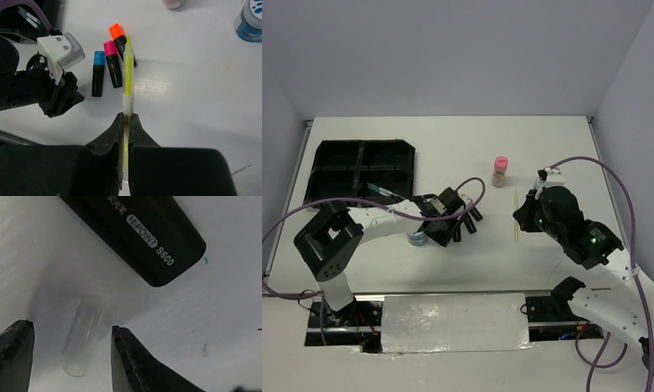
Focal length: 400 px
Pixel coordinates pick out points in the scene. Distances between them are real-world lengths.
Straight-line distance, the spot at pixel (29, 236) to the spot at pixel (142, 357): 0.059 m.
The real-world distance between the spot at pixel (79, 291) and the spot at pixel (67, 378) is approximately 0.043 m.
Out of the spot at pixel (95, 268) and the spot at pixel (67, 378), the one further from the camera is the spot at pixel (67, 378).
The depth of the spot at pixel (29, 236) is 0.135 m.
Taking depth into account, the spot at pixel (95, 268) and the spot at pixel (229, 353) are 0.069 m apart.
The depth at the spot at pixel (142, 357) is 0.108 m.
